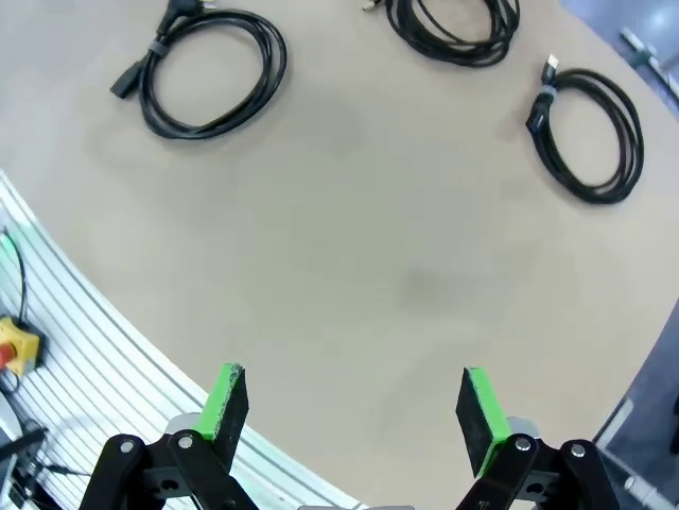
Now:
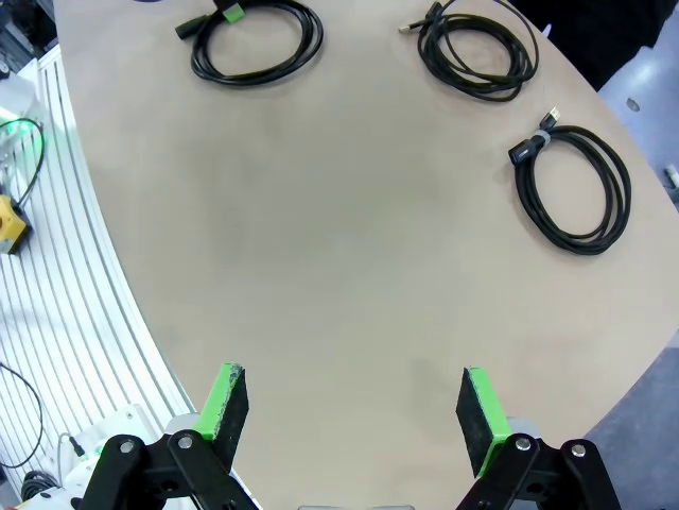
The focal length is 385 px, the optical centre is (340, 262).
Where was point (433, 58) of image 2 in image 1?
[412, 33]
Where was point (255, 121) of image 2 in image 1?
[249, 169]
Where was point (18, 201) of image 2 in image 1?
[19, 315]
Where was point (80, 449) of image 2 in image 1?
out of view
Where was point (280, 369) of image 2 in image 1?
[374, 408]
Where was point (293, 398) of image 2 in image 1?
[395, 428]
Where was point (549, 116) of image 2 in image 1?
[547, 65]
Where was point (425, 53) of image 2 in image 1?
[402, 29]
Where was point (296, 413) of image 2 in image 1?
[402, 439]
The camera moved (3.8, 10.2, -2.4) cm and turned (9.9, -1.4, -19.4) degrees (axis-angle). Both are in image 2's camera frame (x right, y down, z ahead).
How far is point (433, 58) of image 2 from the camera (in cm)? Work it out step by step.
Same point in image 1: (412, 33)
Lens distortion: too large to triangulate
Depth: about 39.2 cm
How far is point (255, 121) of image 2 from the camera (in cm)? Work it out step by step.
Same point in image 1: (249, 169)
Lens distortion: too large to triangulate
Depth: about 39.1 cm
